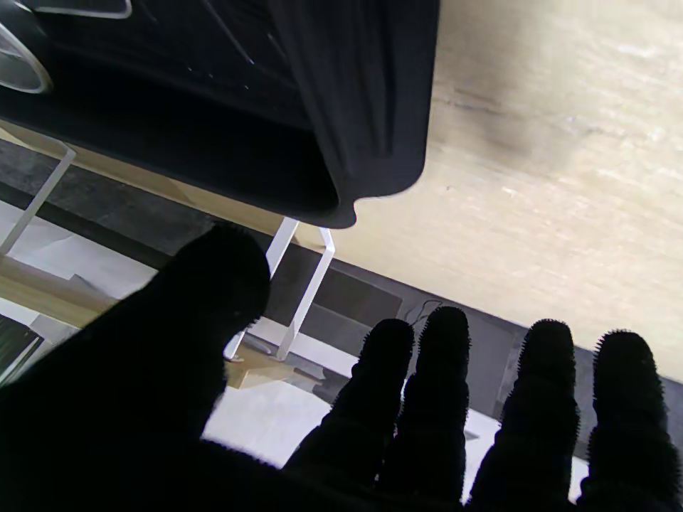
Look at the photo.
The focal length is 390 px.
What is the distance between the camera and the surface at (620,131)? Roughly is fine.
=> Approximately 14 cm
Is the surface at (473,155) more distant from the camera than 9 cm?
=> Yes
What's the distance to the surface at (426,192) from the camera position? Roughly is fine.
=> Approximately 24 cm
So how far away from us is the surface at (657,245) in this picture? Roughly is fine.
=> Approximately 19 cm
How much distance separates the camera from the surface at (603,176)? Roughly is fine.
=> Approximately 17 cm
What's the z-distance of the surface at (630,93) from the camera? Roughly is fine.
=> Approximately 13 cm
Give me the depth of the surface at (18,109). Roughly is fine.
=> Approximately 27 cm
